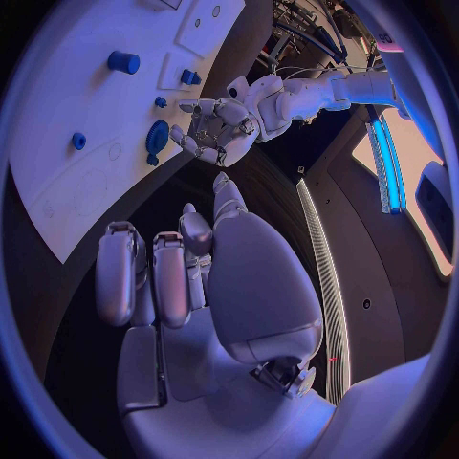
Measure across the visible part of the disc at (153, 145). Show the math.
Actual size ≈ 7.6 cm
Edges: (147, 161), (164, 122)
Apparent size = √((164 - 147)² + (161 - 122)²) = 43 px
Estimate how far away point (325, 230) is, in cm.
182.0
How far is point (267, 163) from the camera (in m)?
2.158
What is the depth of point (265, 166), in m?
2.001
